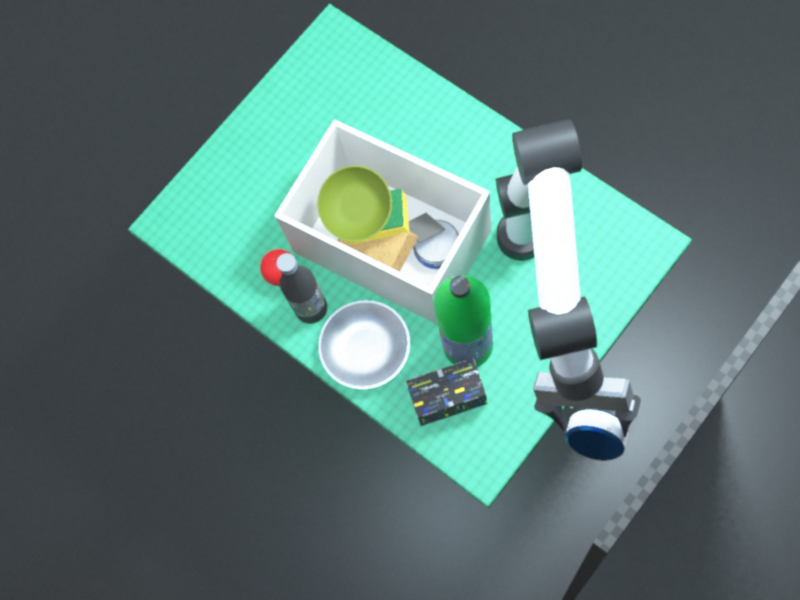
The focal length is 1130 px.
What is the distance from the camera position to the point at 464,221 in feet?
6.65

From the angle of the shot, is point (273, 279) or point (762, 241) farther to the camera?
point (762, 241)

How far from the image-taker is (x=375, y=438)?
8.661 feet

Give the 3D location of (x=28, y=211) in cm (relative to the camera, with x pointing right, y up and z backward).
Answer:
(-96.2, 22.9, -292.1)

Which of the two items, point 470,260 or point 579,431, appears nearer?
point 579,431

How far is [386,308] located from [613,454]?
53.2 centimetres

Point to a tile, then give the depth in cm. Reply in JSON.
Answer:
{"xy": [425, 227], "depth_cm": 198.2}

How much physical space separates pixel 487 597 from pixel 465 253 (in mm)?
950

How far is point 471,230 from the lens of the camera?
73.59 inches

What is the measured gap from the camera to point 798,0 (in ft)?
9.52

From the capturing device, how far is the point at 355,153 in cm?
200.3

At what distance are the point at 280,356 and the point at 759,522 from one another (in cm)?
116.5

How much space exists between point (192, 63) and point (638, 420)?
149.2 cm

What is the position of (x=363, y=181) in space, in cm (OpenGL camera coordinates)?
(-6.2, 20.3, -192.8)

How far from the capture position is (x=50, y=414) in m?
2.74

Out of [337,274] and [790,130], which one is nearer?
[337,274]

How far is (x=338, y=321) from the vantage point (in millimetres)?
1977

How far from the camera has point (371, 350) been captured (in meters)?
1.97
